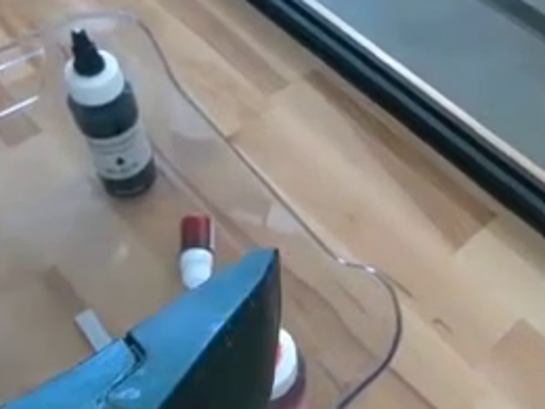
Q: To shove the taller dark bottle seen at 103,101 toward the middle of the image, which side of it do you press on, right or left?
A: Left
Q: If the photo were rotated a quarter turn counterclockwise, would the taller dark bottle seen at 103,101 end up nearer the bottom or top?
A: Bottom
